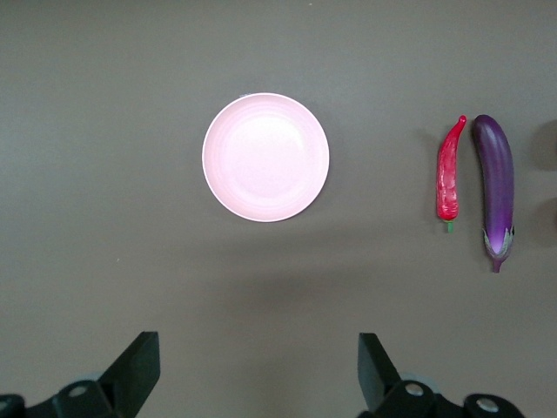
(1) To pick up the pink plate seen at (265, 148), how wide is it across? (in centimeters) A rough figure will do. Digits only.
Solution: 20
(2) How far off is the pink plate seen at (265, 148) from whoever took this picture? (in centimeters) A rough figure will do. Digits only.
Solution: 54
